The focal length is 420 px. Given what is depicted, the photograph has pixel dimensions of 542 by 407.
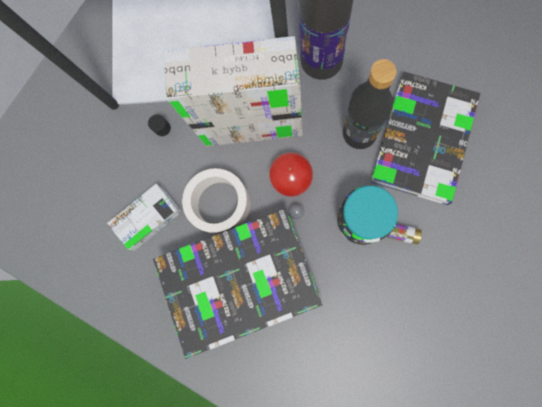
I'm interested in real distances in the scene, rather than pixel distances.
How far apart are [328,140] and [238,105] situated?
208 millimetres

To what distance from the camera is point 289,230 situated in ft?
2.097

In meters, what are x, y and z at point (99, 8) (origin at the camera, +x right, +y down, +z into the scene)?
(-0.311, -0.354, 0.791)

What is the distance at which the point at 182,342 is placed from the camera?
629 millimetres

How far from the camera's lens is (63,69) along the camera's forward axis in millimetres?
611

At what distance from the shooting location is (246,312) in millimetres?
627

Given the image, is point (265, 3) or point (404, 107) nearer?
point (404, 107)

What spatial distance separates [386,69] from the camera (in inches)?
19.19

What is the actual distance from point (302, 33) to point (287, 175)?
8.39 inches

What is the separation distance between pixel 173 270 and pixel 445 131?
0.491 meters

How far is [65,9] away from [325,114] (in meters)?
1.410

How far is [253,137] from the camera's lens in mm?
710

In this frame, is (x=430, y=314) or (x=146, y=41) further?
(x=146, y=41)

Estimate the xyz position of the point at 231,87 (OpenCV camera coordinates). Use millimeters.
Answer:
(-48, -143, 524)

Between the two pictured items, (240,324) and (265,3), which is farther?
(265,3)

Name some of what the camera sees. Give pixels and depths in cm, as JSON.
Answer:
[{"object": "jar", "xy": [367, 214], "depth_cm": 58.9}, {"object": "battery", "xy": [406, 234], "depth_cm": 65.7}, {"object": "ball", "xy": [296, 211], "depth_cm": 67.9}]

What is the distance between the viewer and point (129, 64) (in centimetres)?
76.3

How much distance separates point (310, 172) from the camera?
26.04 inches
